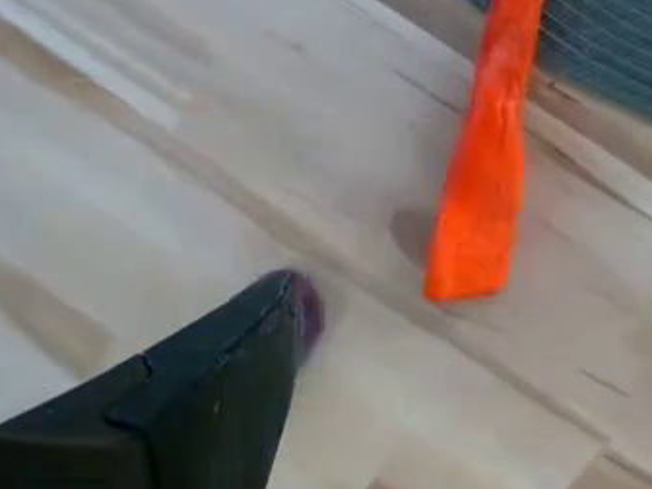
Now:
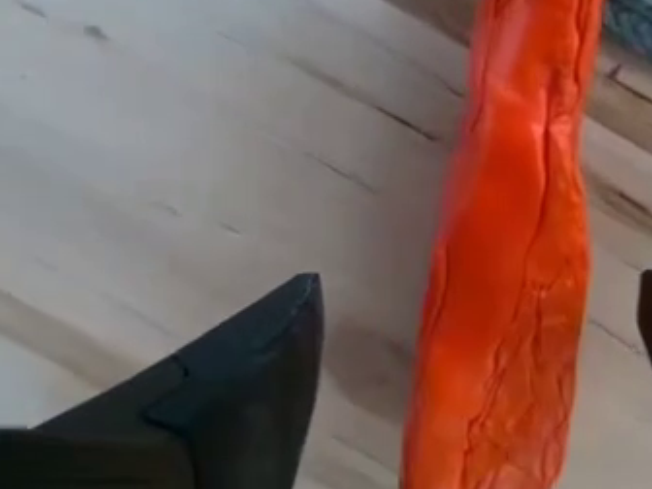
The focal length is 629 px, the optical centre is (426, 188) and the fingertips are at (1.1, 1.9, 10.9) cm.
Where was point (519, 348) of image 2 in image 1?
[485, 209]
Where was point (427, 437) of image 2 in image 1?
[440, 251]
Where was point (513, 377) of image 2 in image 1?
[482, 224]
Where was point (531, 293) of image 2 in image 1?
[493, 180]
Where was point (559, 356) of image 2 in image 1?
[506, 214]
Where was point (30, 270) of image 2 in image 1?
[251, 170]
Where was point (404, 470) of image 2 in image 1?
[428, 270]
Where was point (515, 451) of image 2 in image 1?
[483, 262]
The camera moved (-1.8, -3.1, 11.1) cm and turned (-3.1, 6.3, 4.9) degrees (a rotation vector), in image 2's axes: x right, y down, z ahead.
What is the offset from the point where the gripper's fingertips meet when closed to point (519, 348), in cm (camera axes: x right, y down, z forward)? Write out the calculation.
Same point in image 1: (485, 209)
Lens distortion: small
Corrected for the turn = (485, 209) rotated by (3.1, -6.3, -4.9) degrees = (416, 173)
Disparity in y = 173 − 348 = -175 px
Pixels from centre = 173 − 188 = -15 px
Depth = (focal length × move down − pixels from centre × move ahead) ÷ disparity = (629 × (-3.1) − (-15) × 11.1) ÷ (-175) = (-1949.9 − (-166.5)) ÷ (-175) = -1783.4 ÷ (-175) = 10.2 cm
Right of the camera = (x − centre x) × depth ÷ focal length = (519 − 426) × 10.2 ÷ 629 = 1.5 cm
Down from the camera = (y − centre y) × depth ÷ focal length = (348 − 188) × 10.2 ÷ 629 = 2.6 cm
Offset = (right, down, depth) − fingertips = (1.5, 2.6, 10.2) − (1.1, 1.9, 10.9) = (0.4, 0.7, -0.7) cm
Is that point where the fingertips would close? yes
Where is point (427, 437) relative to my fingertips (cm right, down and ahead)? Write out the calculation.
Same point in image 1: (440, 251)
Lens distortion: small
Corrected for the turn = (440, 251) rotated by (3.1, -6.3, -4.9) degrees = (375, 218)
Disparity in y = 218 − 437 = -219 px
Pixels from centre = 218 − 188 = 30 px
Depth = (focal length × move down − pixels from centre × move ahead) ÷ disparity = (629 × (-3.1) − 30 × 11.1) ÷ (-219) = (-1949.9 − 333) ÷ (-219) = -2282.9 ÷ (-219) = 10.4 cm
Right of the camera = (x − centre x) × depth ÷ focal length = (427 − 426) × 10.4 ÷ 629 = 0.0 cm
Down from the camera = (y − centre y) × depth ÷ focal length = (437 − 188) × 10.4 ÷ 629 = 4.1 cm
Offset = (right, down, depth) − fingertips = (0.0, 4.1, 10.4) − (1.1, 1.9, 10.9) = (-1.1, 2.2, -0.5) cm
Is that point where the fingertips would close? no
